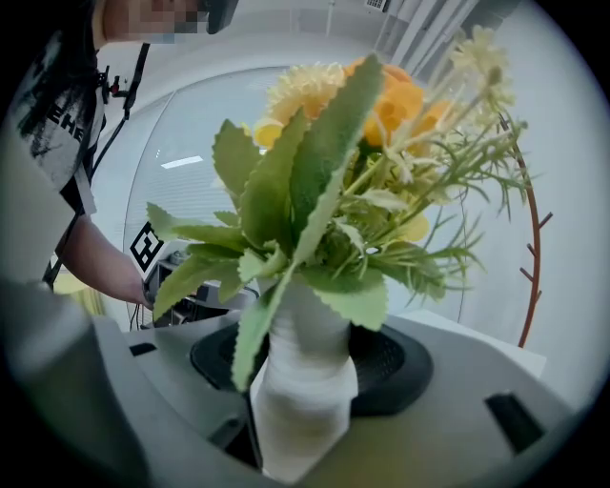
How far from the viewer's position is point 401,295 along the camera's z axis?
611 millimetres

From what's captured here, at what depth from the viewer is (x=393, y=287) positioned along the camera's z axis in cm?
61.3
